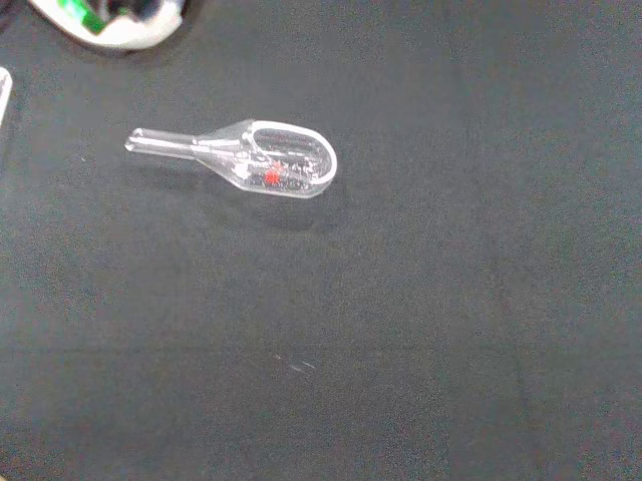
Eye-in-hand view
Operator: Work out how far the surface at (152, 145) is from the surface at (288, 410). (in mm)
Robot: 161 millimeters
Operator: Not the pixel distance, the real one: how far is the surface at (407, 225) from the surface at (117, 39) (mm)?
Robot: 194 millimeters
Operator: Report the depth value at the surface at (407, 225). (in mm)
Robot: 326 millimeters
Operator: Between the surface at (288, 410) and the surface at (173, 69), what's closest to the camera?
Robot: The surface at (288, 410)
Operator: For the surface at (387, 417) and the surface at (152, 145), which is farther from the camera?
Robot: The surface at (152, 145)
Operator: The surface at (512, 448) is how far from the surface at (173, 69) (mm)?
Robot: 275 millimeters
